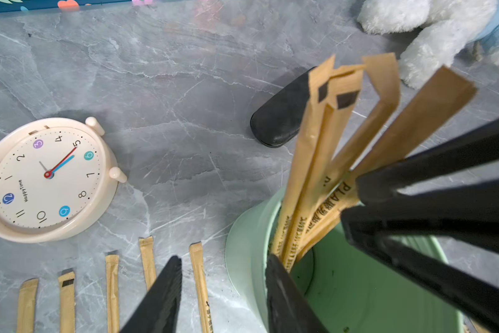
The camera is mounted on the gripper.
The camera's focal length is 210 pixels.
Does the black oblong case located at (281, 113) lie closer than 9 centimeters to the tips of the claw? (Y/N)
N
